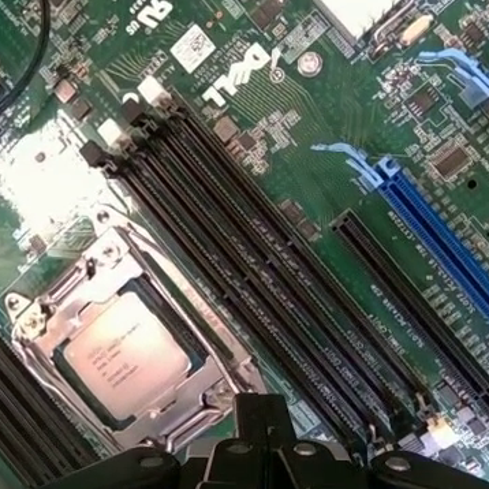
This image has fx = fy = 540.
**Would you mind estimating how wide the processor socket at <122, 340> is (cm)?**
Roughly 8.2 cm

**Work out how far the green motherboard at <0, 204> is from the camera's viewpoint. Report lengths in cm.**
Roughly 21.8 cm

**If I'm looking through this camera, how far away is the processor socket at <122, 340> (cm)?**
Roughly 20.7 cm

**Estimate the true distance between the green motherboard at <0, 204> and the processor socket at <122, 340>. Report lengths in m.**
Roughly 0.076 m

